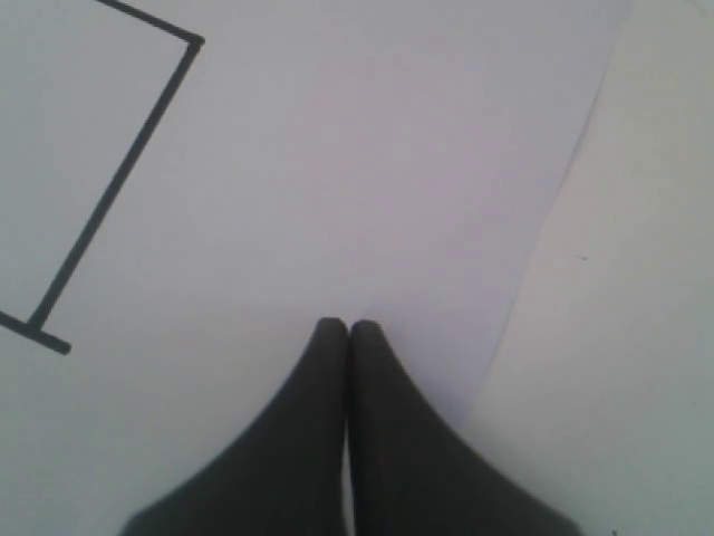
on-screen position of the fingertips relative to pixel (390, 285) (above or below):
below
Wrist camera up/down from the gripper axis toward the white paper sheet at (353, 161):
up
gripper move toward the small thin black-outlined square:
75 mm left, then 8 mm up, then 14 mm forward
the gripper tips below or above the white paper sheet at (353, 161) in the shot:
below
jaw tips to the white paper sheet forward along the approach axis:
40 mm
